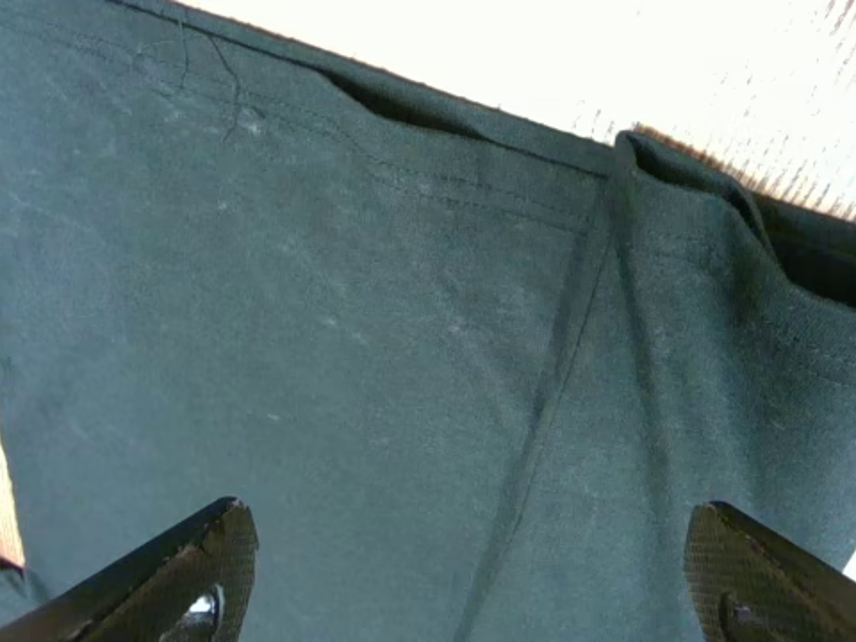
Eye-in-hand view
how far till the fingertips are even with the garment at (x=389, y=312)
Answer in centimetres. Answer in JSON.
Answer: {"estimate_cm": 10.8}
The garment sideways from the fingers: how far, in centimetres? Answer in JSON. Positive means right.
Answer: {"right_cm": -2.8}
